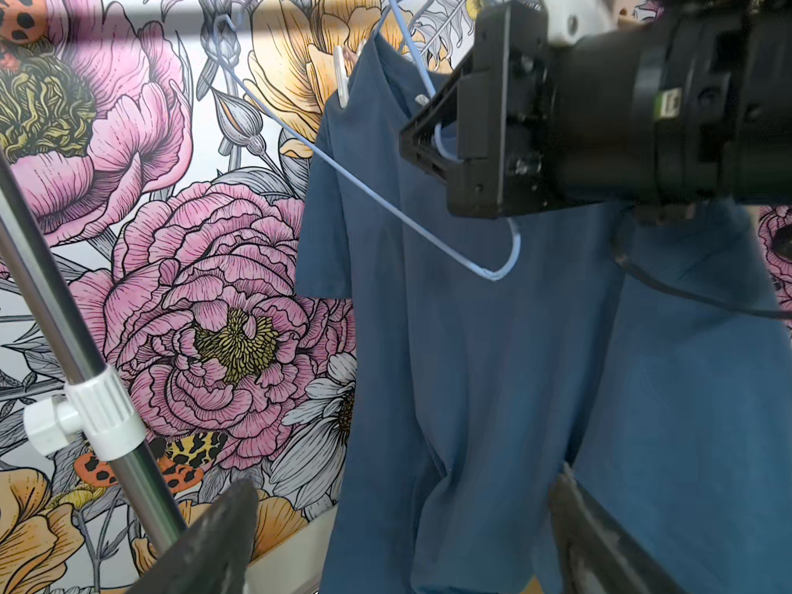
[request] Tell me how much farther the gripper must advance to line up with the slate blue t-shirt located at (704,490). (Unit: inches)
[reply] 2.4
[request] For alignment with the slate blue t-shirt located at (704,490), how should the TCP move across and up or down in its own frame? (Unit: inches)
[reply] right: 5.7, down: 3.2
